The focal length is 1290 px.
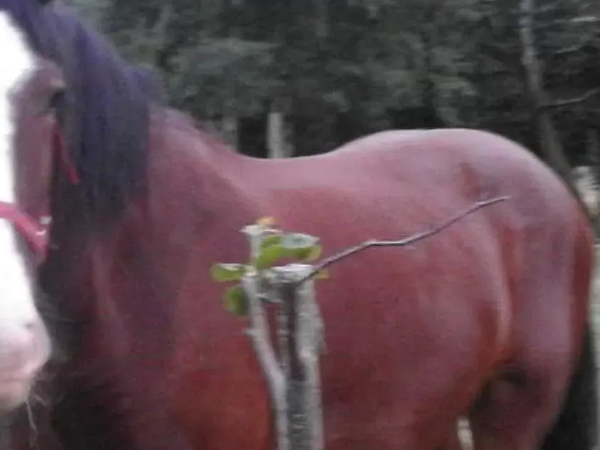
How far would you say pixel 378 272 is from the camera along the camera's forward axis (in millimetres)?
3039

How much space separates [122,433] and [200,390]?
0.59 ft

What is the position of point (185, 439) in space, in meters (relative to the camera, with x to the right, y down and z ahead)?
(-0.22, 0.41, 2.47)

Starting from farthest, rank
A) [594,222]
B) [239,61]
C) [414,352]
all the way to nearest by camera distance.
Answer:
[594,222] → [239,61] → [414,352]

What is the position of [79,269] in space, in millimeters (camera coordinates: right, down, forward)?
(-405, 82, 2349)

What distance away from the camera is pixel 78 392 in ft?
7.82

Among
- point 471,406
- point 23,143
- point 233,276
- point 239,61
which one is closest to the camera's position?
point 233,276

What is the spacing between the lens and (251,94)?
1519 centimetres

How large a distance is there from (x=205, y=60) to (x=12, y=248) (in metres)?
13.3

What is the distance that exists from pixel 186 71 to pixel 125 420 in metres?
13.0

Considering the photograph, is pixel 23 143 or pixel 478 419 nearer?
pixel 23 143

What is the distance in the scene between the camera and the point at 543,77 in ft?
63.9

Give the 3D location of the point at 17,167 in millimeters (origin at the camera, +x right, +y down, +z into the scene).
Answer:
(-449, -91, 2024)

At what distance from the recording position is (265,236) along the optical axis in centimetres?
144

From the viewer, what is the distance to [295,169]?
329 centimetres

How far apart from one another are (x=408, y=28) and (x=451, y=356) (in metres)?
13.8

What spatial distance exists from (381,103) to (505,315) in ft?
43.4

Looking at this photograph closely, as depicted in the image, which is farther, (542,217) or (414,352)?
(542,217)

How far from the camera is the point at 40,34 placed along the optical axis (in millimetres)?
2176

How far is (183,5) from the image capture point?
621 inches

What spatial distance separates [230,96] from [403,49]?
105 inches

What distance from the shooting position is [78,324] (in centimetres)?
236

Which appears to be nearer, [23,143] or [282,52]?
[23,143]
